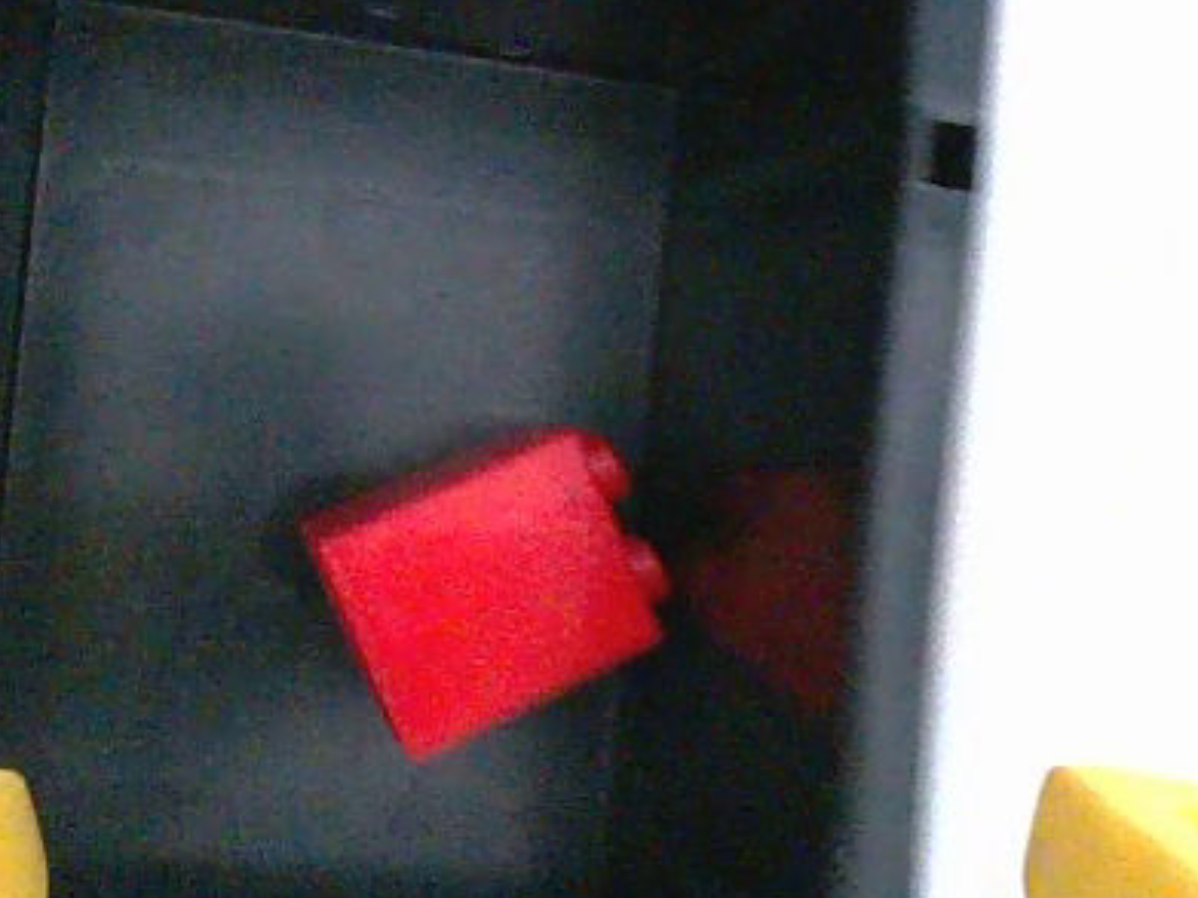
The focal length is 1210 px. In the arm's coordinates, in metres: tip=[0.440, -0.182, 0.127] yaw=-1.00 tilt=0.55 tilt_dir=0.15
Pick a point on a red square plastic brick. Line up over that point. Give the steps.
Red square plastic brick: pixel (485, 583)
Going straight down, the gripper lands at: (405, 669)
Offset right in the image ≈ 0.011 m
Offset up in the image ≈ 0.011 m
Image right, in the arm's axes = (cos(yaw), sin(yaw)) = (cos(-1.00), sin(-1.00)) = (0.540, -0.841)
Image up, in the arm's axes = (-sin(yaw), cos(yaw)) = (0.841, 0.540)
Move = offset right × image right + offset up × image up = 0.011 × (0.540, -0.841) + 0.011 × (0.841, 0.540) = (0.015, -0.003) m
Goal = tip + move = (0.440, -0.182) + (0.015, -0.003) = (0.455, -0.185) m
Length of the move = √(0.015² + (-0.003)²) = 0.015 m
Already lined up (within 0.02 m)? 0.015 < 0.02, so yes
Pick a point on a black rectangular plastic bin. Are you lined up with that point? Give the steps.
Black rectangular plastic bin: pixel (954, 283)
Going straight down, the gripper lands at: (405, 669)
Offset right in the image ≈ 0.052 m
Offset up in the image ≈ 0.046 m
Image right, in the arm's axes = (cos(yaw), sin(yaw)) = (cos(-1.00), sin(-1.00)) = (0.540, -0.841)
Image up, in the arm's axes = (-sin(yaw), cos(yaw)) = (0.841, 0.540)
Move = offset right × image right + offset up × image up = 0.052 × (0.540, -0.841) + 0.046 × (0.841, 0.540) = (0.067, -0.019) m
Goal = tip + move = (0.440, -0.182) + (0.067, -0.019) = (0.507, -0.201) m
Length of the move = √(0.067² + (-0.019)²) = 0.070 m
Lined up (within 0.02 m)? 0.070 ≥ 0.02, so no
